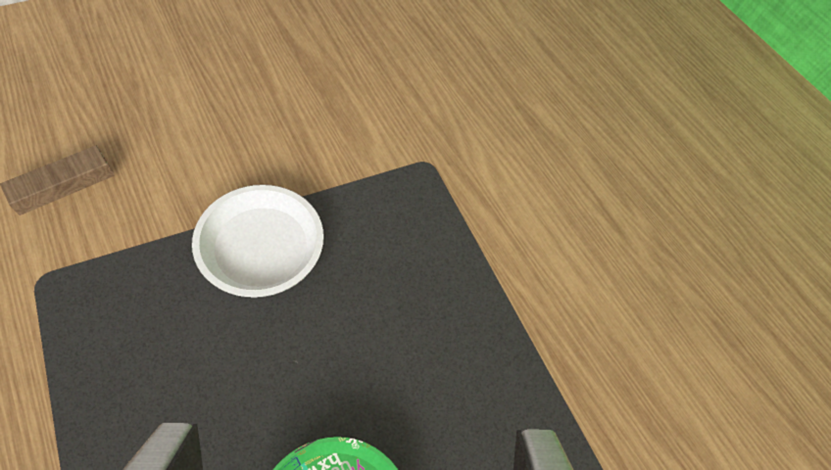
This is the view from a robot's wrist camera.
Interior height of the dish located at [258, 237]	0.5 in
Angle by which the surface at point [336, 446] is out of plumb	12°
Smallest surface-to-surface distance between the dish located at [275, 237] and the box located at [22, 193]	3.5 in
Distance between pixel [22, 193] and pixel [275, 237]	7.2 in
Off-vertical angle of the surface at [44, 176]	90°
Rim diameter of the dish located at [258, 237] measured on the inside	3.3 in
